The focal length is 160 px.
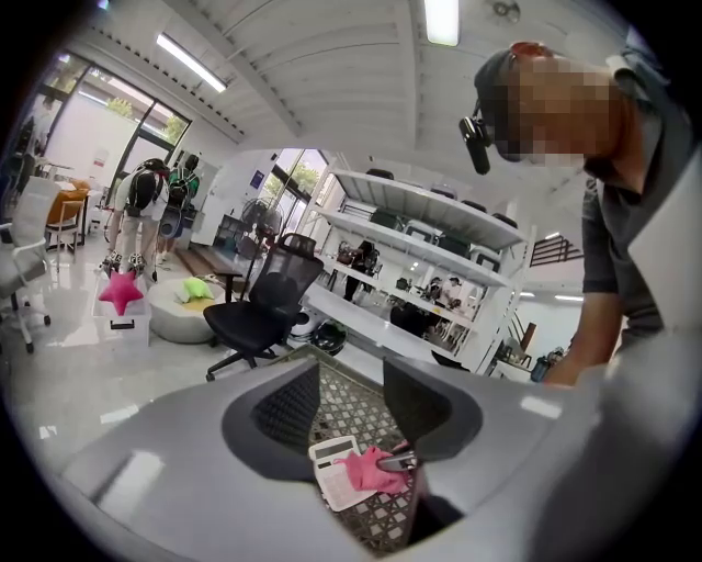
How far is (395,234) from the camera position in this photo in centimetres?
125.5

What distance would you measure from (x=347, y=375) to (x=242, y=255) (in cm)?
435.0

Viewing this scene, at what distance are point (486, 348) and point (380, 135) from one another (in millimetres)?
2811

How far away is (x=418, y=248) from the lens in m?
1.371

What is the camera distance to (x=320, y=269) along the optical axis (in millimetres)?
1284

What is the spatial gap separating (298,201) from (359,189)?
5011 mm

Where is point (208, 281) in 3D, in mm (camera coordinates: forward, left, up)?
(1834, 1989, -46)

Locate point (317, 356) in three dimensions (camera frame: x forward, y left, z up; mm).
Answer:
(679, 160, -345)

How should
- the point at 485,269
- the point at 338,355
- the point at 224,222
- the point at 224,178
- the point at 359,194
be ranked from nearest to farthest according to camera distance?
the point at 485,269
the point at 338,355
the point at 359,194
the point at 224,178
the point at 224,222

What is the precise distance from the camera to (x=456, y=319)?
111.2cm

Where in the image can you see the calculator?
[328,469]

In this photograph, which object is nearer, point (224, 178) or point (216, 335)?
point (216, 335)

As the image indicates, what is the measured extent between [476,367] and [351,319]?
52.05 inches

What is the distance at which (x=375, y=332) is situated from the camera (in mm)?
1385

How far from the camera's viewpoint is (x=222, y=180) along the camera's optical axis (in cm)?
272.0

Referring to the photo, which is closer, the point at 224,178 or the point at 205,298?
the point at 205,298

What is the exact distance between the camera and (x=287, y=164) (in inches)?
175.51

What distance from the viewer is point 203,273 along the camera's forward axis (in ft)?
6.335
